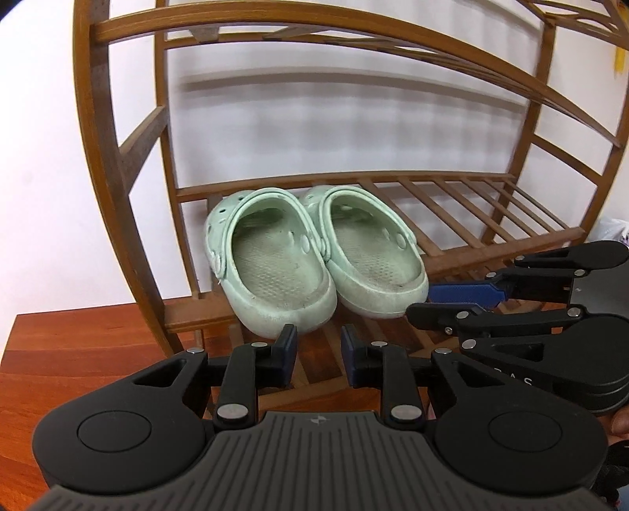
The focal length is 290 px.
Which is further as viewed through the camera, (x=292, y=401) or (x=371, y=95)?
(x=371, y=95)

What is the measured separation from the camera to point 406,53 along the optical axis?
0.311m

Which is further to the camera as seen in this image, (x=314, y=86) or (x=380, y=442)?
(x=314, y=86)

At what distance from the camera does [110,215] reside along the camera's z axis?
0.447 feet

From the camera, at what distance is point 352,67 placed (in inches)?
14.09

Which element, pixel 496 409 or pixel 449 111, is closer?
pixel 496 409

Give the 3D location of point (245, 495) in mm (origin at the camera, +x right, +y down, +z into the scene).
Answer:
(-13, 40, 37)

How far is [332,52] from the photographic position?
337mm

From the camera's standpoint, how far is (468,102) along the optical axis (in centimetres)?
43.7

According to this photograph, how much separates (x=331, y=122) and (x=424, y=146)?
0.181 meters

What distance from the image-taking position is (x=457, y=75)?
0.397 metres

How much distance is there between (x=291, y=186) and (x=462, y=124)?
0.346 metres

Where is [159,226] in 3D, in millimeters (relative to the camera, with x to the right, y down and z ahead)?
(-264, -53, 429)

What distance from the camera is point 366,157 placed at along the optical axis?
45.8 cm

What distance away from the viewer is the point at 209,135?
0.365 meters

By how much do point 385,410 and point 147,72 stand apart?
42.9cm

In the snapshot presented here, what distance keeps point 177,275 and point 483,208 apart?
2.233 ft
